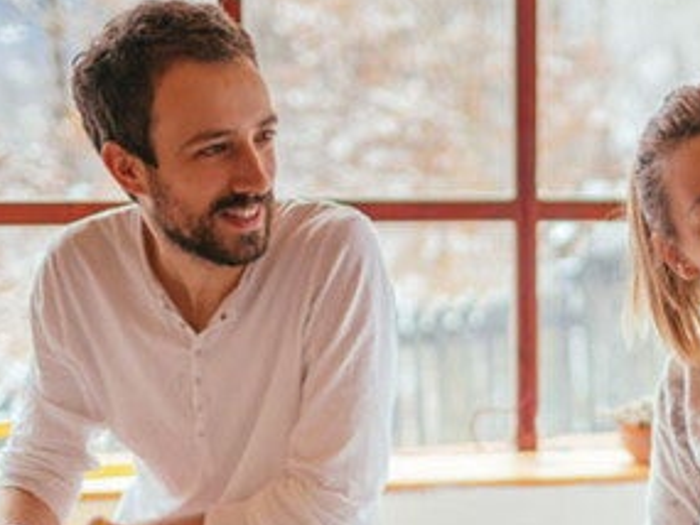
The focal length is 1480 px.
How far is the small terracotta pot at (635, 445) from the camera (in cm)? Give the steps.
Opposite edges: (638, 422), (638, 467)
Actual size ~ 9.6 cm
Size in pixels = 467 - 422 = 45 px
Depth = focal length * actual size / size in pixels = 1480 * 9.6 / 45 = 315.7 cm
